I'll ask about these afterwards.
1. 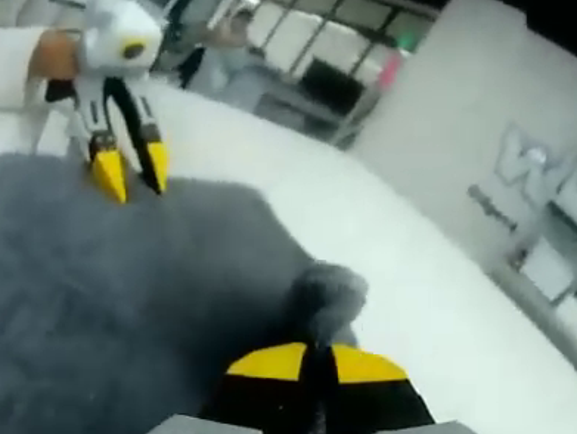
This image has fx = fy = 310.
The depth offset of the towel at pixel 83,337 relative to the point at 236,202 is -0.2 metres.
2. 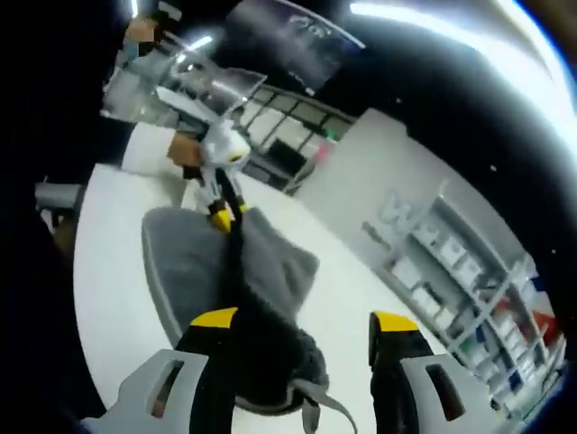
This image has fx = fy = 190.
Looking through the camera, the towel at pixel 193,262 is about 0.2 metres away.
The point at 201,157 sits 0.3 metres from the camera.
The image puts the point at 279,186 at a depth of 3.0 metres.
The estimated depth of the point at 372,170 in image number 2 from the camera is 2.7 metres.
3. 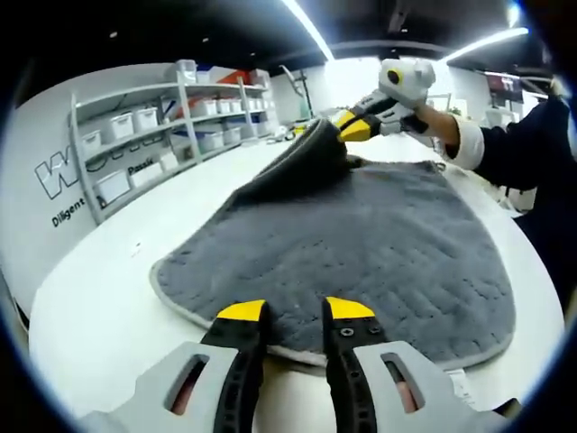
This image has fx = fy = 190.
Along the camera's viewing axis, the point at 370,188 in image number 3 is 0.2 metres out.
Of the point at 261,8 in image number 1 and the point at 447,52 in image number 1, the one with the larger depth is the point at 261,8 in image number 1.
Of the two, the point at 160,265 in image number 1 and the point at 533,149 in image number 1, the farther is the point at 533,149 in image number 1.
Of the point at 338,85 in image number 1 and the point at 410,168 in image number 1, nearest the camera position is the point at 410,168 in image number 1.
